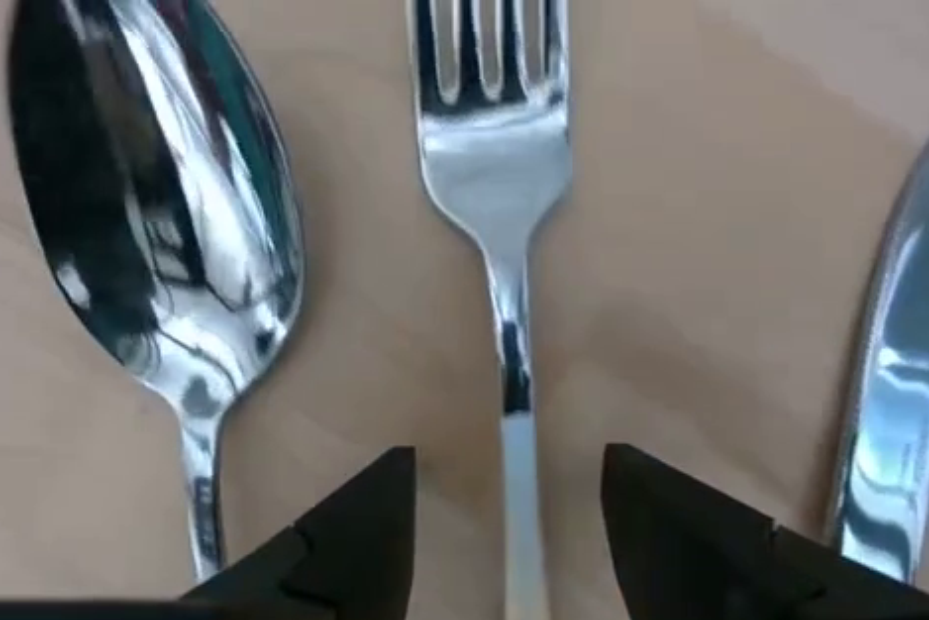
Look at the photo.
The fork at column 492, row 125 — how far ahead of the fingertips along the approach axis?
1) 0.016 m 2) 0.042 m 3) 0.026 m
1
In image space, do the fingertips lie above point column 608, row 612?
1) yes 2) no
1
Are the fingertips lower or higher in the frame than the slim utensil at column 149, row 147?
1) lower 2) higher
1
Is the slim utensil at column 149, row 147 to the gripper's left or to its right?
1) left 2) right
1
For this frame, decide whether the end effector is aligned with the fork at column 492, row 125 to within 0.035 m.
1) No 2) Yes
1
